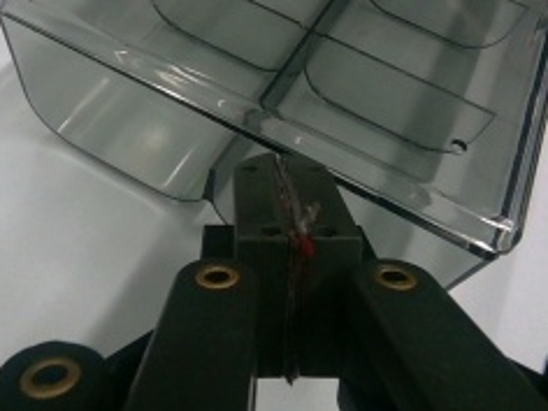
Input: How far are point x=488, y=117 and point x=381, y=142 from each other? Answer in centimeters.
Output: 4 cm.
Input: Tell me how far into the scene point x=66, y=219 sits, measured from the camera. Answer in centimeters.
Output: 13 cm.
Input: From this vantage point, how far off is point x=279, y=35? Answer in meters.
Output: 0.18 m.
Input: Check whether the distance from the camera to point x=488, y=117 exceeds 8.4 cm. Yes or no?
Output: Yes.
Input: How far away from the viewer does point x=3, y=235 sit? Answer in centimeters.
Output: 13 cm.
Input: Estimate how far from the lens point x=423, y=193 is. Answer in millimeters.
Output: 103 mm.
